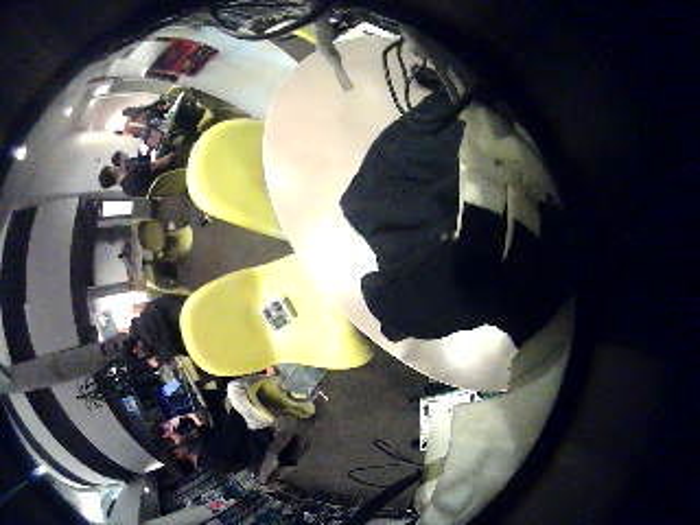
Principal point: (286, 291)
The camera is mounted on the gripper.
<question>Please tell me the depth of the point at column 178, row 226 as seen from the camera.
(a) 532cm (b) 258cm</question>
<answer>(b) 258cm</answer>
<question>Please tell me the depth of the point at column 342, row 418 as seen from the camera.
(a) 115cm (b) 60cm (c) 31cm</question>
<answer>(a) 115cm</answer>
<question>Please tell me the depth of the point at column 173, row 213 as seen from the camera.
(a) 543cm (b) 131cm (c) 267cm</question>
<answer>(c) 267cm</answer>
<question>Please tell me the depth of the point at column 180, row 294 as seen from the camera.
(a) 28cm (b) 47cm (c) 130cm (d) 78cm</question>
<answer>(c) 130cm</answer>
